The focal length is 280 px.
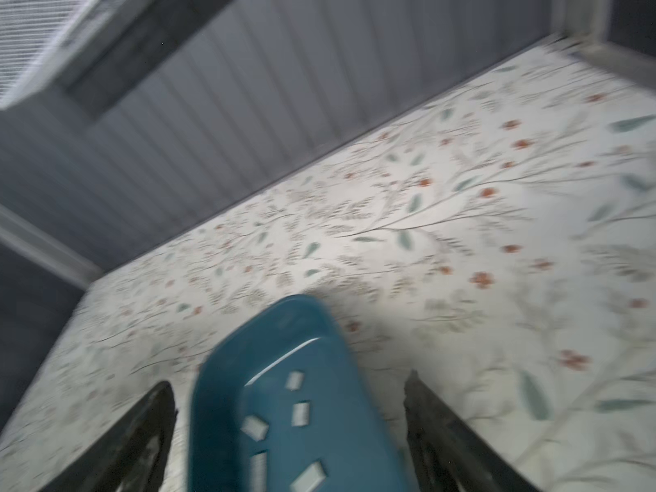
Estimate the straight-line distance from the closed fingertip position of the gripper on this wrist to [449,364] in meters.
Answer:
0.196

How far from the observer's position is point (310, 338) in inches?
12.14

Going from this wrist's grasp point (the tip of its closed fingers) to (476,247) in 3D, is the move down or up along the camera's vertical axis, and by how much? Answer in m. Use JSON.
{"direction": "up", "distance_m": 0.047}

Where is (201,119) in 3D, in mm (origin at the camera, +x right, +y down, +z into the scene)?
(-247, -230, 501)

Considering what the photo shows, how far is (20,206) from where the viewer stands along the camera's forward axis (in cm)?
59.1

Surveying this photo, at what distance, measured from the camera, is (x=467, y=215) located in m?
0.326

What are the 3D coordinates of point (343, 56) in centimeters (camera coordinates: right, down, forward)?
(2.2, -29.6, 46.0)

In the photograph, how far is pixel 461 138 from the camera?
40.1 centimetres

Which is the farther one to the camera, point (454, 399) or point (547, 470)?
point (454, 399)

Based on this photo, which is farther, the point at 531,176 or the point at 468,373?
the point at 531,176

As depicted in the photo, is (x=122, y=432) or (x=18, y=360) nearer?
(x=122, y=432)

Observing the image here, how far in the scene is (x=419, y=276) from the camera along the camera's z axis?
308mm

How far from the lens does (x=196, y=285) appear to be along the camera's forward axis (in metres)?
0.485

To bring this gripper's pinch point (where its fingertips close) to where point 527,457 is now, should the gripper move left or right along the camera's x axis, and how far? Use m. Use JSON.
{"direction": "right", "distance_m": 0.141}

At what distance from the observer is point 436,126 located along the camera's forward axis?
0.438 m

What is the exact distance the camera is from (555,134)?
0.338 metres

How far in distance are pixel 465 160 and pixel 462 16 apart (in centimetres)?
23.7

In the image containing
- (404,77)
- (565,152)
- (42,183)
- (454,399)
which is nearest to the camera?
(454,399)

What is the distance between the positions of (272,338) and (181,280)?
1.054ft

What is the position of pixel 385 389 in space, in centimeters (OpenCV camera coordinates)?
(4.8, 11.9, 25.7)

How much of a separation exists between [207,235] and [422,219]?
44.3 centimetres

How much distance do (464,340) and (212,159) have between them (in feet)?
1.764

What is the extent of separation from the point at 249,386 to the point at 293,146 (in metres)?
0.426

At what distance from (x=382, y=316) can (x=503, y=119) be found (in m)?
0.290

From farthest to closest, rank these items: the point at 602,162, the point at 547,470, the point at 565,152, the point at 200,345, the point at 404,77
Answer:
the point at 404,77, the point at 200,345, the point at 565,152, the point at 602,162, the point at 547,470

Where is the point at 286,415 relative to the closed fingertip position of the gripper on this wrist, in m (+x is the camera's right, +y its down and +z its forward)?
(-0.028, 0.109, 0.179)

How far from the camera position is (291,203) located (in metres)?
0.499
